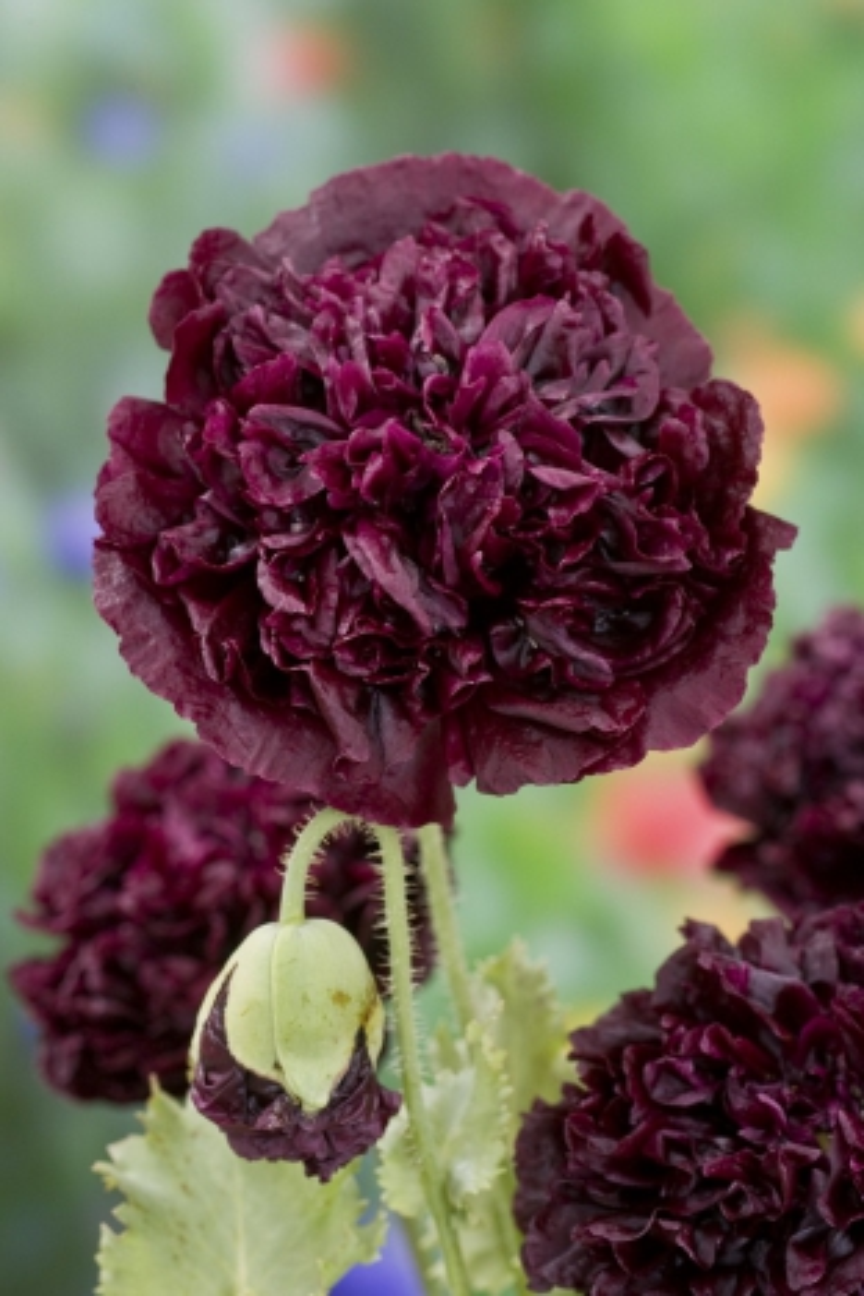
Width of the pale green bud casing please.
A: 0.026 m B: 0.041 m C: 0.066 m
A: 0.026 m
The papaver somniferum flower near (436, 499) width?
A: 0.094 m B: 0.058 m
A: 0.094 m
Depth of the papaver somniferum flower near (436, 499) from the viewer?
A: 0.180 m B: 0.382 m C: 0.558 m D: 0.262 m
B: 0.382 m
